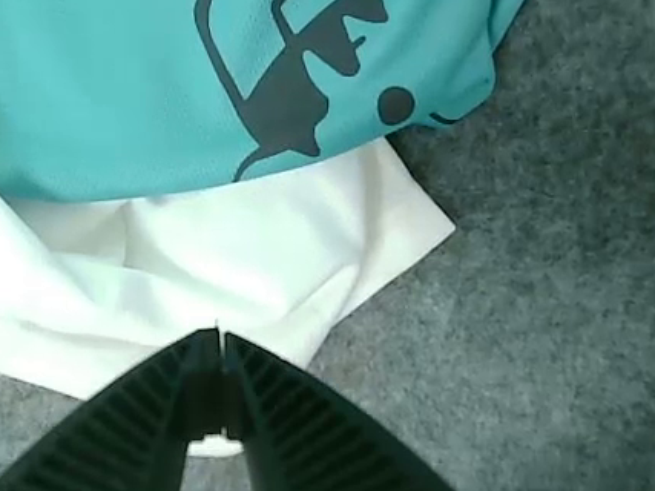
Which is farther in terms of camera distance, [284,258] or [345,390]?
[345,390]

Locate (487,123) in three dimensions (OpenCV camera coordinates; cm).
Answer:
(4.6, -3.5, 20.6)

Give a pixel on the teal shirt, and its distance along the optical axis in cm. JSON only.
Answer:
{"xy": [111, 31], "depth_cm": 17.2}

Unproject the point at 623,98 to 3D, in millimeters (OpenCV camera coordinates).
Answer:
(83, -41, 204)

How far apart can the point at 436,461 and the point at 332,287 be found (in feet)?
0.235

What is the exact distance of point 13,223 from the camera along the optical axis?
163mm

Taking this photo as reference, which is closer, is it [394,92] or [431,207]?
[394,92]

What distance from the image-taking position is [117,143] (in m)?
0.174

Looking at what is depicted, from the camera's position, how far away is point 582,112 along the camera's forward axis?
0.205m

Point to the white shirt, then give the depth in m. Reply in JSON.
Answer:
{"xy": [78, 284], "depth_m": 0.167}

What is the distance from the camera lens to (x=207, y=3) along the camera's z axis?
0.558 ft

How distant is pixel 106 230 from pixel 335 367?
0.081 m

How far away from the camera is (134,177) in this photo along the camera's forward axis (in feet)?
0.573

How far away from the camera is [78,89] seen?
173mm

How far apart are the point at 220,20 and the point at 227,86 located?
0.016 m

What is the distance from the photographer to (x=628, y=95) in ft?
0.668

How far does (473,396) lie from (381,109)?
3.72 inches

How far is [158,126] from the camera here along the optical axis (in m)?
0.174
